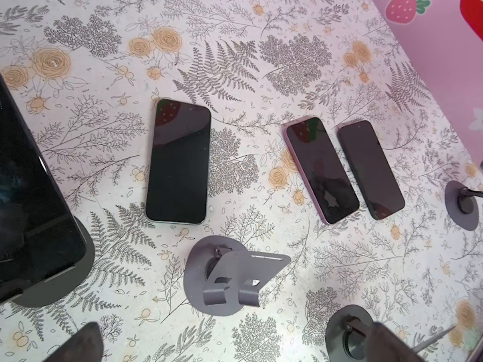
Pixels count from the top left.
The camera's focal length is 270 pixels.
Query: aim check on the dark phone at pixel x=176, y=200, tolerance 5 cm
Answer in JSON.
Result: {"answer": false}
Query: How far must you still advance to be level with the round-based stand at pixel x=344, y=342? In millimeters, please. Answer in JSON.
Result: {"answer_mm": 149}
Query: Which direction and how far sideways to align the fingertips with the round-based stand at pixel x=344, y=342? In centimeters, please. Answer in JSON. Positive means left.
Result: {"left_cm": -13.2}
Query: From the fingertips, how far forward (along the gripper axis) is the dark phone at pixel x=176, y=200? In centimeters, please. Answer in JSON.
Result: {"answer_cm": 20.2}
